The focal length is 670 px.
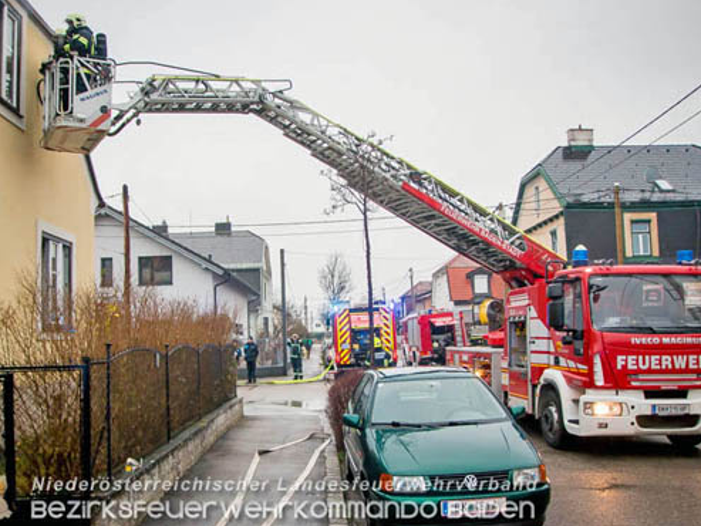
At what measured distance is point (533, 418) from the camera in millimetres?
12993

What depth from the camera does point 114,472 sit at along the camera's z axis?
20.4 ft

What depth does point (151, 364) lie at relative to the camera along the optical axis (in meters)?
7.82

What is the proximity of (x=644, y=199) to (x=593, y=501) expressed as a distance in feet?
92.1

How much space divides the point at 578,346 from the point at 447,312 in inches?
802

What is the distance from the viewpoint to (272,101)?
15.2 m

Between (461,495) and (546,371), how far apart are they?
18.9ft

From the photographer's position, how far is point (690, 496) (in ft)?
25.0

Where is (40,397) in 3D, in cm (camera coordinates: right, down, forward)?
(-275, 119, 582)

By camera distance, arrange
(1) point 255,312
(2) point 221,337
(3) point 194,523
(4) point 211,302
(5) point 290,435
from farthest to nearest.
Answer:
(1) point 255,312 → (4) point 211,302 → (2) point 221,337 → (5) point 290,435 → (3) point 194,523

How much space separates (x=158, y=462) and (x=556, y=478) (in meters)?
5.01

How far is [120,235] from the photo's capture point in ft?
110

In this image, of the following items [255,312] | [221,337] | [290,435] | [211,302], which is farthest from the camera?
[255,312]

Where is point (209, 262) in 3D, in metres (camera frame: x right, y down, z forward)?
(-7.00, -0.04, 33.05)

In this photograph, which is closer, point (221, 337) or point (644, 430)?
point (644, 430)

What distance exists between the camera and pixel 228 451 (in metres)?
10.3

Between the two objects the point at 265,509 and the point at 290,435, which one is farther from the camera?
the point at 290,435

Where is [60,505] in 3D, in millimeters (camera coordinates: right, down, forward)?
(-2289, 1914, 5170)

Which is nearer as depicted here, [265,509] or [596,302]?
[265,509]

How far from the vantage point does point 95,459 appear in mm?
5838

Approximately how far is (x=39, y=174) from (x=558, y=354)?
847 centimetres

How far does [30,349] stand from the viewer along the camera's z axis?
617cm

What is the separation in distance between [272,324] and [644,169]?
36.5 metres
